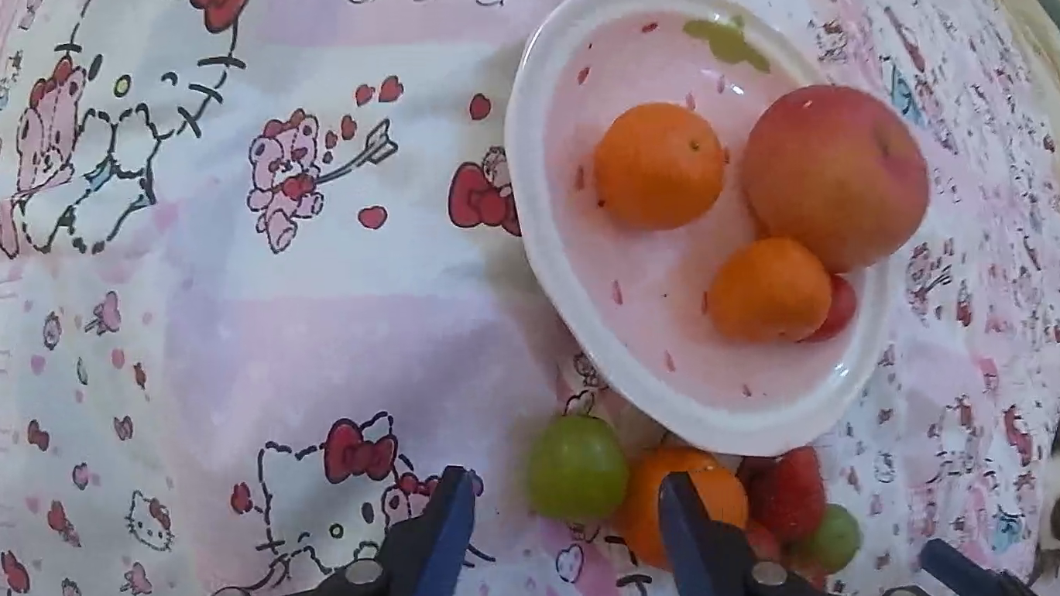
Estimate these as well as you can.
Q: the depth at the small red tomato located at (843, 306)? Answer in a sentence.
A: The depth of the small red tomato located at (843, 306) is 18 cm.
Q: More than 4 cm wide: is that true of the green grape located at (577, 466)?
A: no
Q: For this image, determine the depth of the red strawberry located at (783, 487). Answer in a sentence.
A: Seen from the camera, the red strawberry located at (783, 487) lies at a depth of 16 cm.
